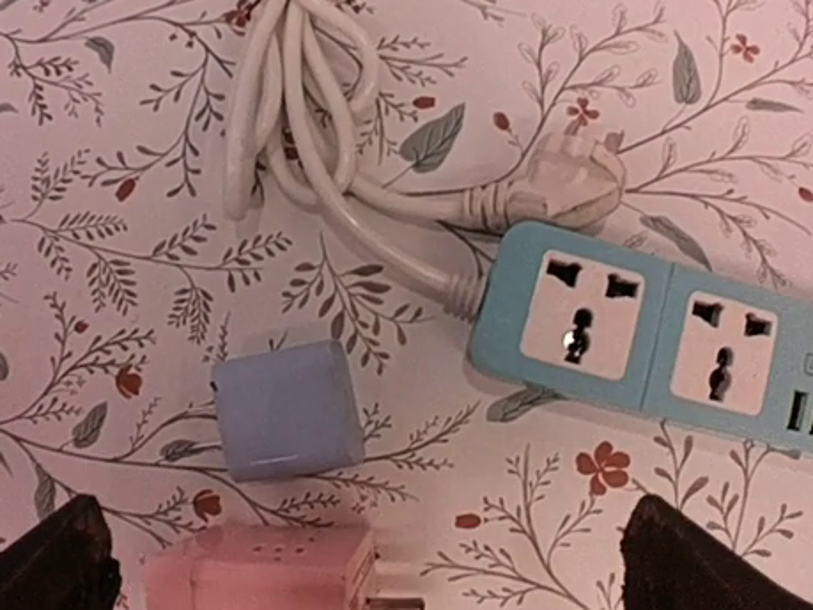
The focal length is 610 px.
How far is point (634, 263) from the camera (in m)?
0.18
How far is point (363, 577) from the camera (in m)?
0.16
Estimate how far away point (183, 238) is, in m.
0.23
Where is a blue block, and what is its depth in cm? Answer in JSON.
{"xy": [289, 424], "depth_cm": 18.0}
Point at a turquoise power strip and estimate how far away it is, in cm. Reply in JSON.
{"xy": [592, 320], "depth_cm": 17.4}
